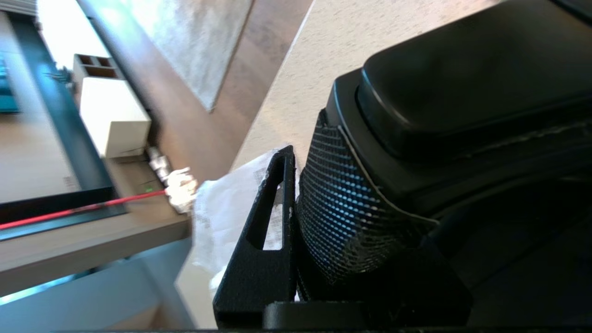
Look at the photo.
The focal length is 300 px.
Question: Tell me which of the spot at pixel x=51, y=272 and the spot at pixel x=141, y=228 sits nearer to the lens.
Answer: spot at pixel x=51, y=272

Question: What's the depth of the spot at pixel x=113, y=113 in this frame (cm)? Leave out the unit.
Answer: 237

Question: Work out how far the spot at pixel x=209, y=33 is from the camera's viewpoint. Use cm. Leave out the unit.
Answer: 201

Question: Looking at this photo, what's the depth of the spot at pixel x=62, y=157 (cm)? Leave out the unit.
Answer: 233

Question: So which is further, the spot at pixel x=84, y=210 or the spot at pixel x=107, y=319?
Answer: spot at pixel x=107, y=319

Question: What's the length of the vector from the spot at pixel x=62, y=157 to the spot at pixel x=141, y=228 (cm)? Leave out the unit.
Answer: 88

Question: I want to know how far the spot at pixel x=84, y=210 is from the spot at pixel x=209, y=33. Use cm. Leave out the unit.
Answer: 154

